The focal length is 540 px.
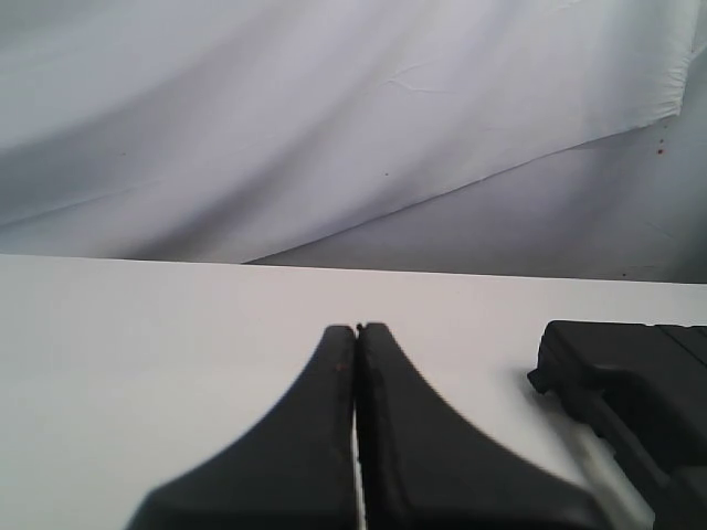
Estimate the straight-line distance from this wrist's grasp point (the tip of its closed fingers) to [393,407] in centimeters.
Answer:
3.9

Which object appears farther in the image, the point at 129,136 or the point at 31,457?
the point at 129,136

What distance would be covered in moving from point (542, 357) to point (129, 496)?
1.144 ft

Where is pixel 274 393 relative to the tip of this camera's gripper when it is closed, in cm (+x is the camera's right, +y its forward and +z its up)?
(-6.7, 34.5, -9.9)

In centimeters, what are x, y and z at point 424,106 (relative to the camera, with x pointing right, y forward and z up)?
(10.9, 80.7, 19.9)

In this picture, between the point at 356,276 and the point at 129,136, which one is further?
the point at 129,136

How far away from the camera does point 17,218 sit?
2.762 feet

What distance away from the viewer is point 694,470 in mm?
340

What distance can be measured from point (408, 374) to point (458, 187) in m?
0.81

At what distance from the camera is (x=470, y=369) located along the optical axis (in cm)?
52.4

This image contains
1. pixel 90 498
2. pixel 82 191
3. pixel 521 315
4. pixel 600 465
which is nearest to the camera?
pixel 90 498

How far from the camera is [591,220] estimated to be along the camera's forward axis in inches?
36.70

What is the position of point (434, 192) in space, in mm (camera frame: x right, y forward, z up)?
(135, 882, 78)

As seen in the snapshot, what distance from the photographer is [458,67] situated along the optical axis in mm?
780

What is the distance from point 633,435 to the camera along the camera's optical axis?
1.294 ft

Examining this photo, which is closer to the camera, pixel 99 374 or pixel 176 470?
pixel 176 470

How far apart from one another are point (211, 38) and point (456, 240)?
50.6 cm

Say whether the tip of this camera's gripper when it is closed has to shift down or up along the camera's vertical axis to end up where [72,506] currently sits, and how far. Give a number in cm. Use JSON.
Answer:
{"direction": "down", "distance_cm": 13.6}

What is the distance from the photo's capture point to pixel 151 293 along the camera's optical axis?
1.996 ft

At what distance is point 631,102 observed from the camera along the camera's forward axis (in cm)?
78.2

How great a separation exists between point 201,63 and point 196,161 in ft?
0.47

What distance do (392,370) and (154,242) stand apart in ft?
2.80

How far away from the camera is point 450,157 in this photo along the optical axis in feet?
2.78

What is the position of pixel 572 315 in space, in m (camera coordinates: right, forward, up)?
(0.261, 0.646, -0.088)

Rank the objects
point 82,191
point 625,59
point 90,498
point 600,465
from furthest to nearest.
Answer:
point 82,191 → point 625,59 → point 600,465 → point 90,498

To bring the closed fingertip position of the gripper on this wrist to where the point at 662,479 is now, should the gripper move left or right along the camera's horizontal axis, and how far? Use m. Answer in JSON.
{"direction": "right", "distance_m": 0.200}

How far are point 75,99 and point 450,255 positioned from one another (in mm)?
636
